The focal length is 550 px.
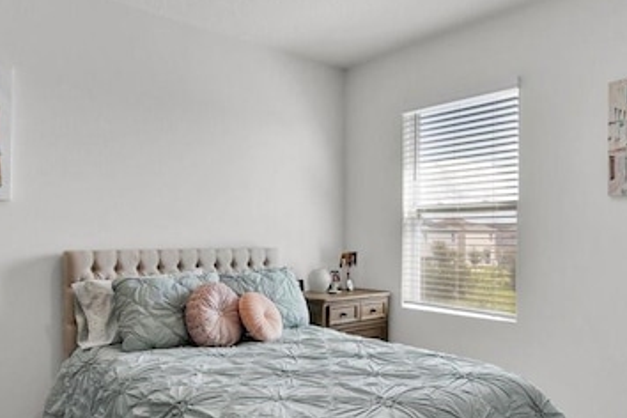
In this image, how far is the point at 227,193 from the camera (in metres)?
3.90

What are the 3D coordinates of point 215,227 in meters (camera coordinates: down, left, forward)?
(0.13, 0.69, 3.82)

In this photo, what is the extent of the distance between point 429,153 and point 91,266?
242 cm

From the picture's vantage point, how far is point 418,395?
198 cm

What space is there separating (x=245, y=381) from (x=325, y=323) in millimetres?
1700

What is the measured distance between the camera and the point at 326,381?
2.21m

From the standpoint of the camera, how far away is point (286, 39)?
159 inches

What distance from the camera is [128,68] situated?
345 centimetres

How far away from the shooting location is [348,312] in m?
3.96

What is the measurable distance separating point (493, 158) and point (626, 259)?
1.02 m

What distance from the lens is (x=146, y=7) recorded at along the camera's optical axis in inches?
136

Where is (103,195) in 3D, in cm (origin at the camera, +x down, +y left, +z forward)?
(-8, 127, 332)

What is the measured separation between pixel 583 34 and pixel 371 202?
1.87m

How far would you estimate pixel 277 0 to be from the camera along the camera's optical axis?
11.1 ft

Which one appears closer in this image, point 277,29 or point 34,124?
point 34,124

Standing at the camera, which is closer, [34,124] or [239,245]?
[34,124]

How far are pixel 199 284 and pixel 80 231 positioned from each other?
77 centimetres

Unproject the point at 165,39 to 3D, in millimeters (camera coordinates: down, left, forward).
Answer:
(-1088, 962, 3621)

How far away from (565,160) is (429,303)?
137cm

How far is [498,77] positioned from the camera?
358 cm

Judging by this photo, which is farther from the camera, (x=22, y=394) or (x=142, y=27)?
(x=142, y=27)
